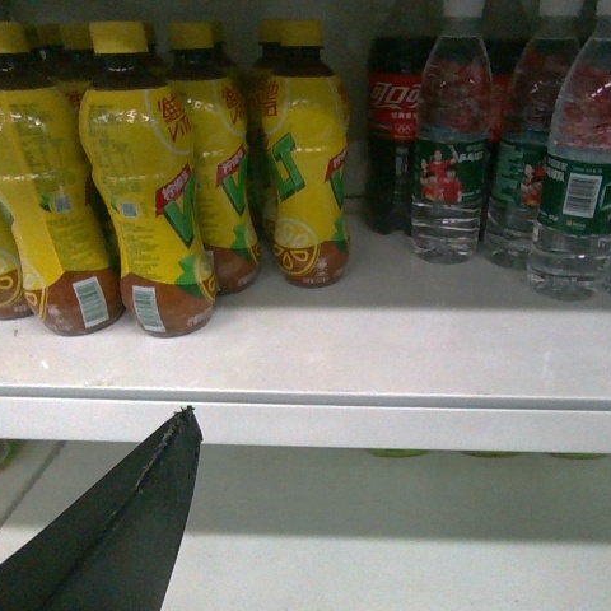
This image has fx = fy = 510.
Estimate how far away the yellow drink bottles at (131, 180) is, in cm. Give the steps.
True size: about 6.0 cm
Endpoints: (98, 189), (192, 165)
Size in the image = sqrt((192 - 98)^2 + (189 - 165)^2) = 97 px
Depth = focal length * true size / size in the image = 510 * 6.0 / 97 = 31.5 cm
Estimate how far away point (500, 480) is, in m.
0.583
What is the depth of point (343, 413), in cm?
32.1
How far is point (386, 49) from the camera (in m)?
0.458
